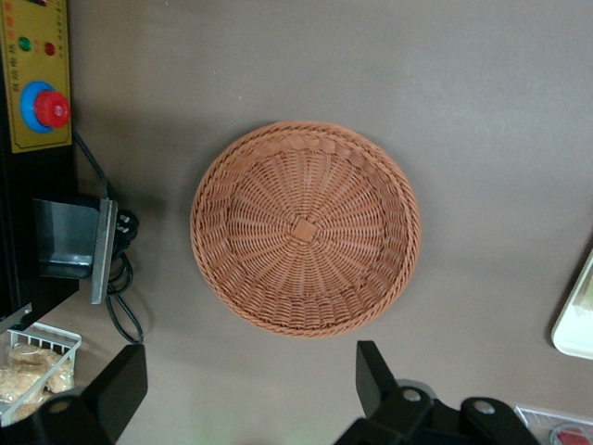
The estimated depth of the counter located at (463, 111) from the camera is 44 centimetres.
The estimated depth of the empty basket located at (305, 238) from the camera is 50 centimetres.
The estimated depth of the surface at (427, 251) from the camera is 50 centimetres.
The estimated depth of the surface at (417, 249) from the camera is 45 centimetres.
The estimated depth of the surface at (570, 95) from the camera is 43 centimetres.
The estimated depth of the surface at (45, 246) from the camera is 48 centimetres.
